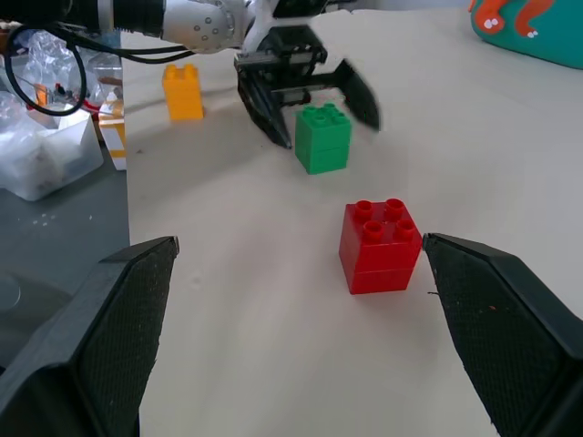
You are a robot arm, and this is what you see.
> Which is closest to the camera between the surface at (315, 183) and the surface at (205, 296)?
1: the surface at (315, 183) 2: the surface at (205, 296)
2: the surface at (205, 296)
> Range to the surface at (215, 131)?
1: 59.0 cm 2: 33.7 cm
2: 33.7 cm
> distance from the surface at (516, 46) to the surface at (148, 145)?
1: 51.3 cm 2: 31.7 cm
1: 51.3 cm
> how far is it the surface at (322, 254) to the surface at (315, 183)
1: 24.1 cm 2: 13.4 cm 3: 4.1 cm 4: 7.4 cm
4: 7.4 cm
> What distance separates the surface at (215, 131) from the surface at (485, 402)?
1: 30.9 cm 2: 45.8 cm
1: 30.9 cm
> Depth comparison between the surface at (516, 46) and the surface at (485, 402): which is farther?
1: the surface at (485, 402) 2: the surface at (516, 46)
2: the surface at (516, 46)
> Compared to the surface at (322, 254), how much farther from the lens is the surface at (148, 145)?
1: 10.1 cm 2: 18.5 cm
1: 10.1 cm
